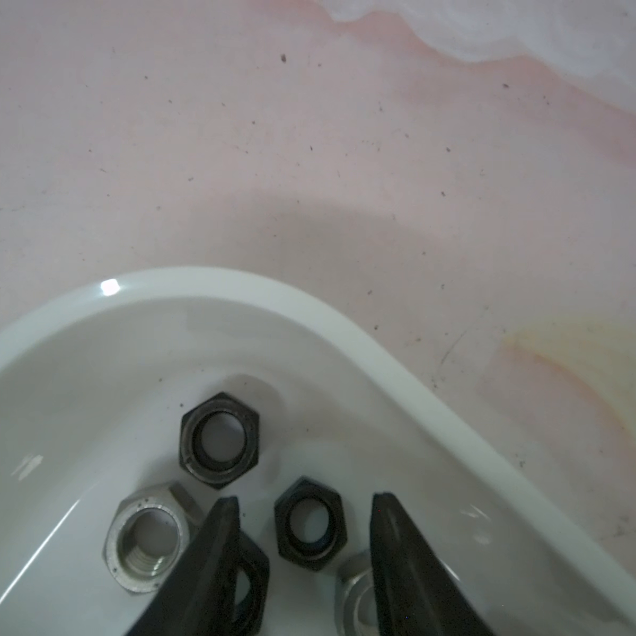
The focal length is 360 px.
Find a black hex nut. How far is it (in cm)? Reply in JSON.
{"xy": [311, 555], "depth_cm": 10.6}
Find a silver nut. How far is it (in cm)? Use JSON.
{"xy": [156, 522], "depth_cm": 10.6}
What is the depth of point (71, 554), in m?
0.11
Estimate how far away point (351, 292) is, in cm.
13.6
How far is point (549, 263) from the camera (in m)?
0.15
